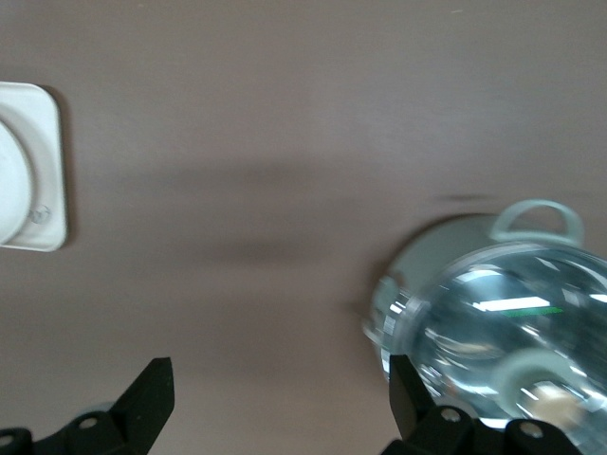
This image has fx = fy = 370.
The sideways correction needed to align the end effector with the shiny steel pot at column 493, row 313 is 0.226 m to the right.
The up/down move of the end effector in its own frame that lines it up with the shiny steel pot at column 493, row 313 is 0.065 m down.
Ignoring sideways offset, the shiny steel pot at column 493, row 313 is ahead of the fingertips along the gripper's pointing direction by 0.242 m.
